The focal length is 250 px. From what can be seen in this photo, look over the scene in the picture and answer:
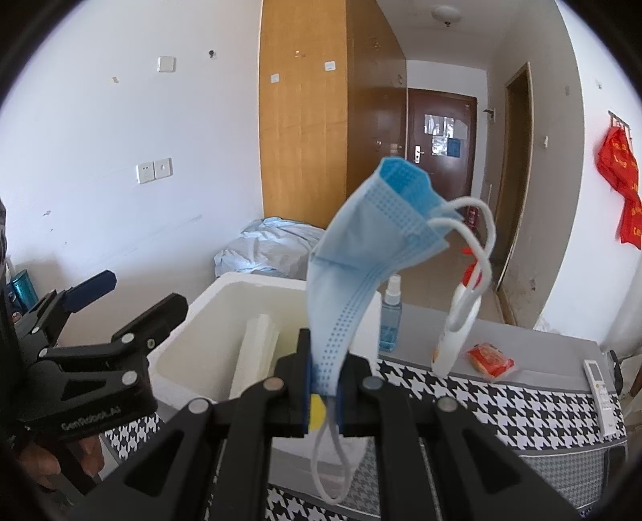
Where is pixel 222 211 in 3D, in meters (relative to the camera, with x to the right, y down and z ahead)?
(-0.555, -0.349, 1.280)

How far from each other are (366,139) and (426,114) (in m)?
2.242

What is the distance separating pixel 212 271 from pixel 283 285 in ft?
3.955

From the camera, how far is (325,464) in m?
0.102

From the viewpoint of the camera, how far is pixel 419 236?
0.080 metres

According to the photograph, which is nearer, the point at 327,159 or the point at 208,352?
the point at 208,352

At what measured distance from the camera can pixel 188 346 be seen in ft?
0.628

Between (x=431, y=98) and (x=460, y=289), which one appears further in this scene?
(x=431, y=98)

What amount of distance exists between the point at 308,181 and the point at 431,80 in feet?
9.693

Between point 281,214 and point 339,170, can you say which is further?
point 281,214

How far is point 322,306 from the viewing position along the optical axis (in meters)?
0.102

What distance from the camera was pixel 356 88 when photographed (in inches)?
43.97

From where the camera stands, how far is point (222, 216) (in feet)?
4.226

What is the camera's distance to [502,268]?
1712 millimetres

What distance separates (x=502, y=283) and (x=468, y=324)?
1982 millimetres

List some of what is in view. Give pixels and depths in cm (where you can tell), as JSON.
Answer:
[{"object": "white pump bottle", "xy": [458, 336]}, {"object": "remote", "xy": [600, 391]}, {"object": "clear spray bottle", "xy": [390, 316]}, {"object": "red packet", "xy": [489, 360], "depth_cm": 30.5}, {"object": "blue face mask", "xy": [372, 237], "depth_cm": 9.1}]

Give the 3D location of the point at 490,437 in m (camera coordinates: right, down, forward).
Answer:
(0.048, 0.047, 0.046)

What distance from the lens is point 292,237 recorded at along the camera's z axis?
1372 millimetres
